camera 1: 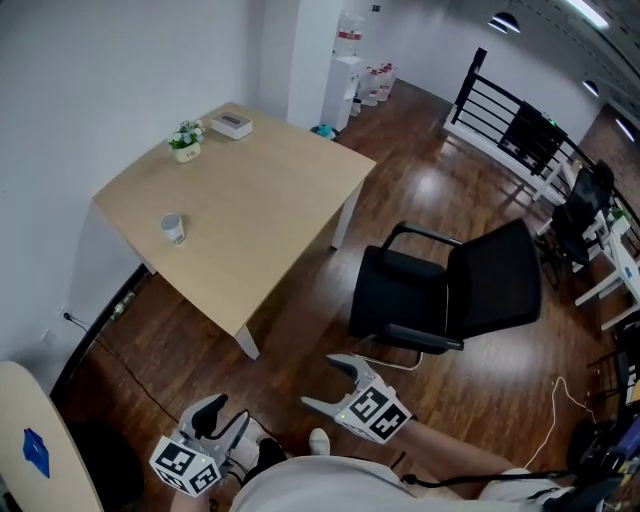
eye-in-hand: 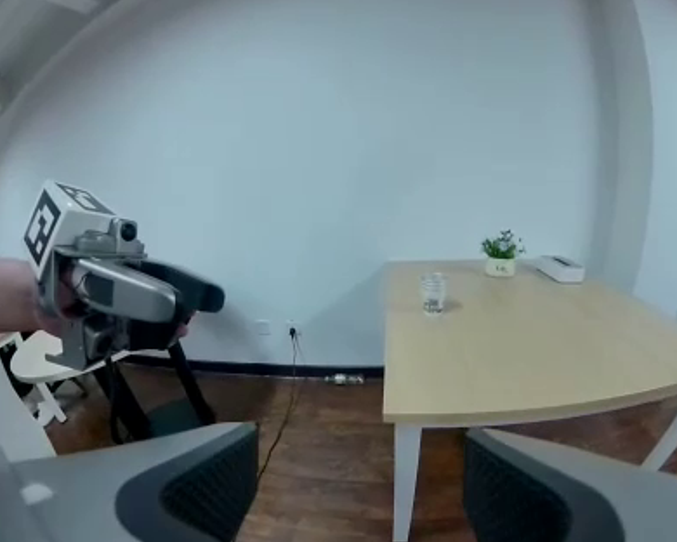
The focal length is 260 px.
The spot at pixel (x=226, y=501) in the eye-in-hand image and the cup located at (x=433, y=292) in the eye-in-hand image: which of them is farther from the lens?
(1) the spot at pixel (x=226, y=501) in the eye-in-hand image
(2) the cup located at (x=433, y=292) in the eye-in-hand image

(2)

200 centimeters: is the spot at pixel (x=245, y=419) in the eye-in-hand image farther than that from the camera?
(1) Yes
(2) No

(2)

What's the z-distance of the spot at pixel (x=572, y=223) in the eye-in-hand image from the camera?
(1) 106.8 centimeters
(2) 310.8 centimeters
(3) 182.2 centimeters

(1)

